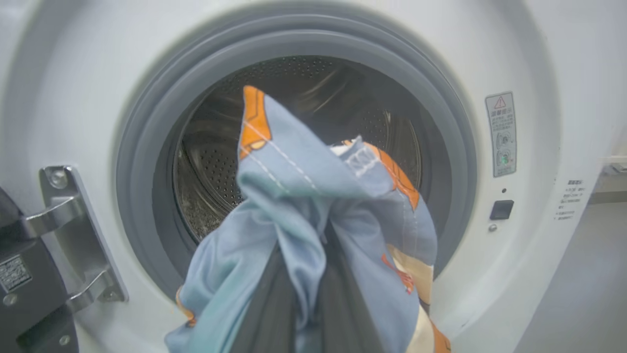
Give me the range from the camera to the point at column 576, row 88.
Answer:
around 19.1 cm
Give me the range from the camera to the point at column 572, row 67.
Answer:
around 18.6 cm
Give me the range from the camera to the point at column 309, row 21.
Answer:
around 15.7 cm
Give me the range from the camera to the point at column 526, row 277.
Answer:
around 26.0 cm
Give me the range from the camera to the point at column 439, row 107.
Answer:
around 19.4 cm
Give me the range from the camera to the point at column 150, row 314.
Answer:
around 23.4 cm
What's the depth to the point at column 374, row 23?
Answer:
around 16.3 cm
